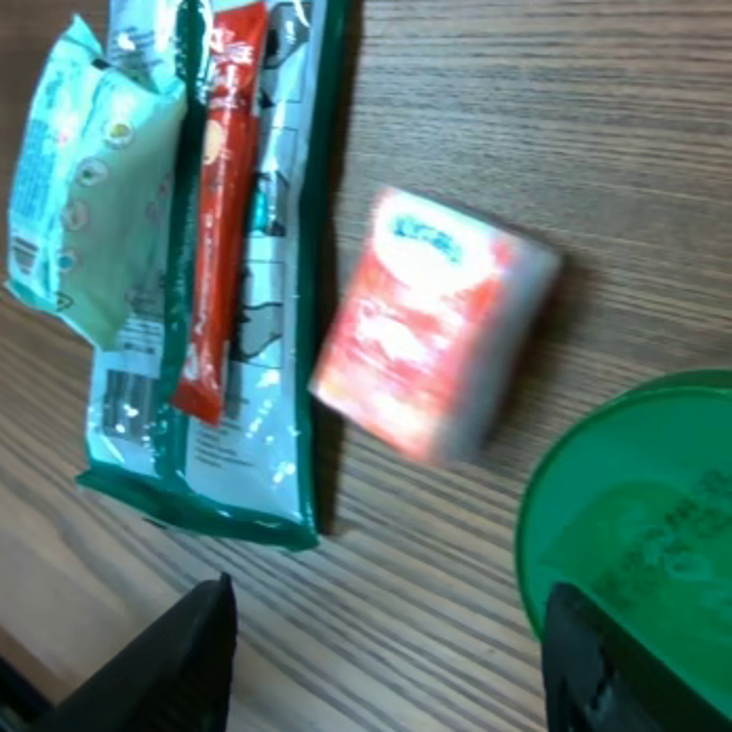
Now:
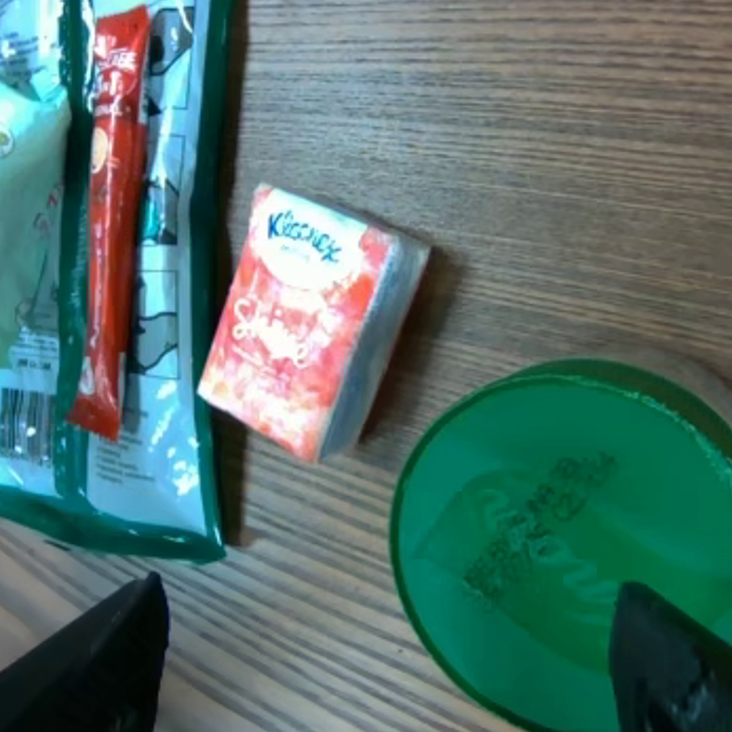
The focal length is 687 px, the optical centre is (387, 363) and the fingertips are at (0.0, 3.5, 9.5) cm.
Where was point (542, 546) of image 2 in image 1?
[679, 562]
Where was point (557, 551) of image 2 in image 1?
[697, 568]
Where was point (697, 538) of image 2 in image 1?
out of view
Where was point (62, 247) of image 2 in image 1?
[170, 236]
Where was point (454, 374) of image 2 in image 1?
[565, 377]
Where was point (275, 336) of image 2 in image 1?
[395, 337]
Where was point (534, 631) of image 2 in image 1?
[666, 648]
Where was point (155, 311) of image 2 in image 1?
[260, 301]
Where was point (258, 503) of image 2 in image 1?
[352, 494]
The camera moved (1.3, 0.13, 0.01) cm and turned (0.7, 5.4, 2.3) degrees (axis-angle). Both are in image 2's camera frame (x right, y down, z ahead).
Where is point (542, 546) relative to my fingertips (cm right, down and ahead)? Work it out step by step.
Same point in image 1: (679, 562)
Lens distortion: small
With the camera's turn undone = (679, 562) rotated by (-0.7, -5.4, -2.3) degrees = (614, 554)
Parallax in x = 614 - 542 = 72 px
Pixels from centre = 614 - 387 = 227 px
Depth = (focal length × move right - pixels from centre × move ahead) / parallax = (687 × 1.3 - 227 × 0.01) / 72 = (893.1 - 2.27) / 72 = 890.83 / 72 = 12.4 cm
Right of the camera = (x - centre x) × depth / focal length = (542 - 387) × 12.4 / 687 = 2.8 cm
Down from the camera = (y - centre y) × depth / focal length = (546 - 363) × 12.4 / 687 = 3.3 cm
From the fingertips = (right, down, depth) - fingertips = (2.8, 3.3, 12.4) - (0.0, 3.5, 9.5) = (2.8, -0.2, 2.9) cm
Would the fingertips close on that exact spot? no
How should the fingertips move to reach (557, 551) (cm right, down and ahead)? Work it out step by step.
Same point in image 1: (697, 568)
Lens distortion: small
With the camera's turn undone = (697, 568) rotated by (-0.7, -5.4, -2.3) degrees = (631, 558)
Parallax in x = 631 - 557 = 74 px
Pixels from centre = 631 - 387 = 244 px
Depth = (focal length × move right - pixels from centre × move ahead) / parallax = (687 × 1.3 - 244 × 0.01) / 74 = (893.1 - 2.44) / 74 = 890.66 / 74 = 12.0 cm
Right of the camera = (x - centre x) × depth / focal length = (557 - 387) × 12.0 / 687 = 3.0 cm
Down from the camera = (y - centre y) × depth / focal length = (551 - 363) × 12.0 / 687 = 3.3 cm
From the fingertips = (right, down, depth) - fingertips = (3.0, 3.3, 12.0) - (0.0, 3.5, 9.5) = (3.0, -0.2, 2.5) cm
Would the fingertips close on that exact spot? no
